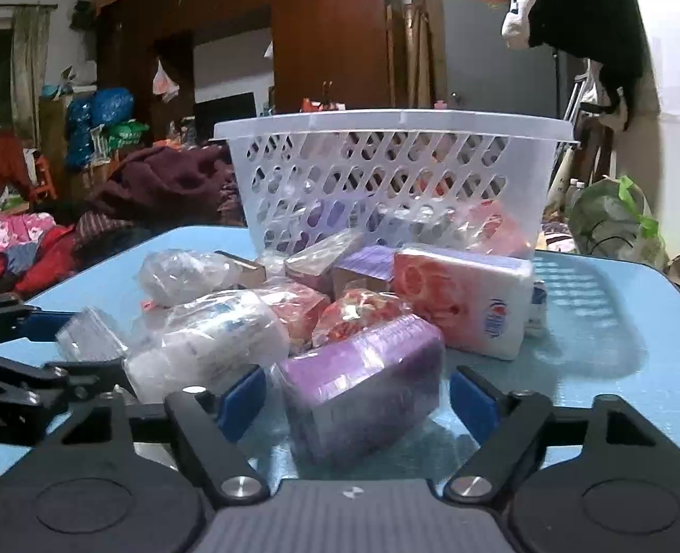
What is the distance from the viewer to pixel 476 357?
202 mm

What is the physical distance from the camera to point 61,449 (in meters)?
0.055

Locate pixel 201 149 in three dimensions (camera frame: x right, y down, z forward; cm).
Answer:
(-42.3, -38.3, 109.3)

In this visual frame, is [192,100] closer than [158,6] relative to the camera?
No

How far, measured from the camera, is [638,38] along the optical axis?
76.9cm

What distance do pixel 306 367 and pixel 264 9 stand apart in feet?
9.335

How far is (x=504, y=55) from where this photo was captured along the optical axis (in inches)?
82.55

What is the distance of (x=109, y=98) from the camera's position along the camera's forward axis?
8.167 feet

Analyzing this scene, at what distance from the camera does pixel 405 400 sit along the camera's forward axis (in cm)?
13.1

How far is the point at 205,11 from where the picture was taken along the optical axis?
226.8cm

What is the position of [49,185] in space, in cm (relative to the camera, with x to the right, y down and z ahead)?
(-257.9, -79.7, 269.1)

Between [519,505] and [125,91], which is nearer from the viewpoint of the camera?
[519,505]

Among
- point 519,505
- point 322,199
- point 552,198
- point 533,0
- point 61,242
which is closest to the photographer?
point 519,505

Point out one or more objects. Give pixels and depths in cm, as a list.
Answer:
- pink-and-white tissue pack (464, 296): 19.3 cm
- purple pack (364, 380): 11.7 cm
- basket (395, 120): 23.2 cm

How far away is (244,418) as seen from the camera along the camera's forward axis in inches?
4.27

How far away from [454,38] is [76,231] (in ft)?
7.878

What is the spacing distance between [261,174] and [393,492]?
28.2 cm

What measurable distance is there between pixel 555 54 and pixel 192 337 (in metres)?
2.787
